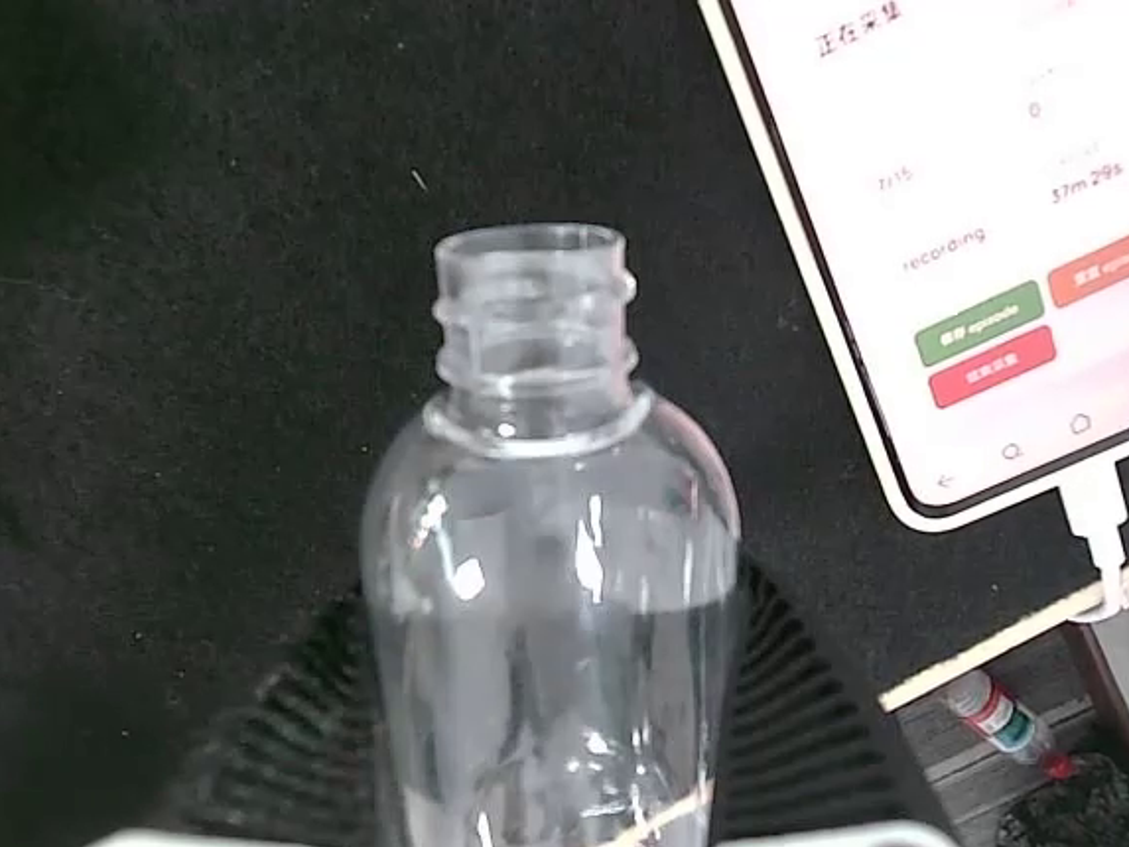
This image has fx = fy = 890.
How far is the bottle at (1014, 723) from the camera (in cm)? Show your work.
Real size ~ 7.6 cm
Endpoints: (995, 747), (1026, 709)
Apparent size = sqrt((1026 - 995)**2 + (747 - 709)**2) = 49 px
Distance = focal length * real size / apparent size = 890 * 7.6 / 49 = 138.0 cm
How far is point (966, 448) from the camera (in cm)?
17.7
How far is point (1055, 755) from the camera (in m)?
1.374
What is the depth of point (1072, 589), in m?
0.198
